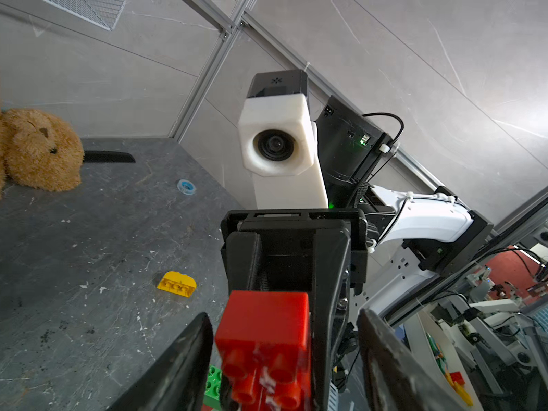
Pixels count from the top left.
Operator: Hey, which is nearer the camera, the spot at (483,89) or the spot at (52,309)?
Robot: the spot at (52,309)
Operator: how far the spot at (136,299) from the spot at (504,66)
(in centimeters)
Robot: ~96.2 cm
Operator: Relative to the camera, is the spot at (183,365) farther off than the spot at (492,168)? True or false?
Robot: false
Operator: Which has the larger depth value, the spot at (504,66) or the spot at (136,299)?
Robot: the spot at (504,66)
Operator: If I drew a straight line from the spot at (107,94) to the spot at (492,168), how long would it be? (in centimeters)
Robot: ~104.1 cm
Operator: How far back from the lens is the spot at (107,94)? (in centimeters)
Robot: ~59.5 cm
